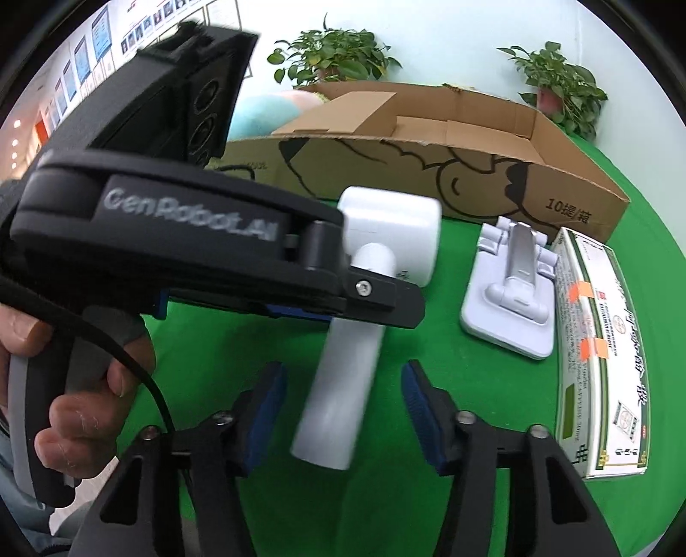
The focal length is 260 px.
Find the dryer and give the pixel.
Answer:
(355,325)

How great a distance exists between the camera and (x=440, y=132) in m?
0.352

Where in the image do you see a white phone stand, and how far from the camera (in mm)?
(509, 291), 132 mm

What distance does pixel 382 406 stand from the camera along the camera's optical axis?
12.5cm

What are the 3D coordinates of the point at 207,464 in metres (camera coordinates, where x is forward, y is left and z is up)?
(0.053, 0.036, -0.044)

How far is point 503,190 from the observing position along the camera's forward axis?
165mm

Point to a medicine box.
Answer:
(596, 342)

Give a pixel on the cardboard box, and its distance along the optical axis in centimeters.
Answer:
(428, 171), 17.8 centimeters

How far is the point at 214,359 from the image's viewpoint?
0.149 m

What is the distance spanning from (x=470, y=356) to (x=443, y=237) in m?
0.102

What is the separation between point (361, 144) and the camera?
176 millimetres

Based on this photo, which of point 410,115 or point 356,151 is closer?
point 356,151

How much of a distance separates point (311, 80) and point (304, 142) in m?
0.859

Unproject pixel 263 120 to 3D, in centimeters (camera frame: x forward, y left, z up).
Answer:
(20.7, 7.8, 17.4)

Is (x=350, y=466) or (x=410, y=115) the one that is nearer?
(x=350, y=466)

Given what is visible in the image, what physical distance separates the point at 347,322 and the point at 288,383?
53mm

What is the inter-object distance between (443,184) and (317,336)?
14.8 centimetres

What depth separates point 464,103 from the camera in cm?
35.1

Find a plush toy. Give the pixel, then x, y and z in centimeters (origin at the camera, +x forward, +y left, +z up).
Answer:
[274,112], at (21.6, 7.1, 19.2)

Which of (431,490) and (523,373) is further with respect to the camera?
(523,373)

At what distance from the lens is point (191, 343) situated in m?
0.157

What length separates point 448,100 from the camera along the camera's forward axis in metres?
0.358
